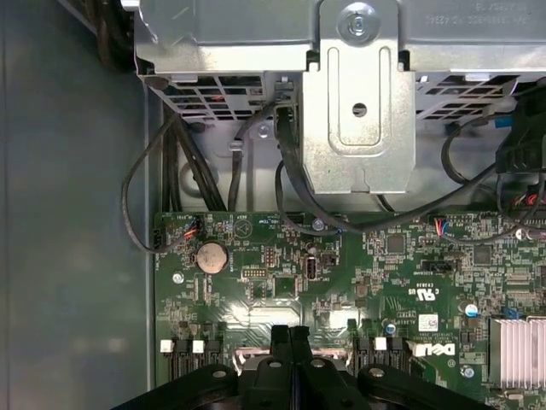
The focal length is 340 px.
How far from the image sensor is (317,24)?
0.478ft

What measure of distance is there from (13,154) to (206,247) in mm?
128

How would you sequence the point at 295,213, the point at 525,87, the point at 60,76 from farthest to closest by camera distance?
the point at 295,213
the point at 525,87
the point at 60,76

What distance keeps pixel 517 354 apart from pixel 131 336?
0.799 feet

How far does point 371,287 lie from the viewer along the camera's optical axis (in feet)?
0.74

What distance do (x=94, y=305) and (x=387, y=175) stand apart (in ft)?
0.48

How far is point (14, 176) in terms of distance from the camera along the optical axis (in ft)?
0.36

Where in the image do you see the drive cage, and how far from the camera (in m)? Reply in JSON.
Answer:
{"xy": [357, 127], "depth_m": 0.144}

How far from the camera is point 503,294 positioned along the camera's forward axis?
0.23 metres

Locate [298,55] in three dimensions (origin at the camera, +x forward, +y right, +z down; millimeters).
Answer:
(146, 12, -67)

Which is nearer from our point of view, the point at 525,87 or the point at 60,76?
the point at 60,76

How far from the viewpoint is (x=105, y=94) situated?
168mm

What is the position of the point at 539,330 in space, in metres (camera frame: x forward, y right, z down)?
(0.217, 0.174, 0.079)

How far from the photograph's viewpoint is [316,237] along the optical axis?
0.23m

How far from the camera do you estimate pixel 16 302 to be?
0.11 m

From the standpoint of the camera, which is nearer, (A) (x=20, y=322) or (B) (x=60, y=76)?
(A) (x=20, y=322)

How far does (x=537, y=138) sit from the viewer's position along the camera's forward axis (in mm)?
154

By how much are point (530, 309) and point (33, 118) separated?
0.30m
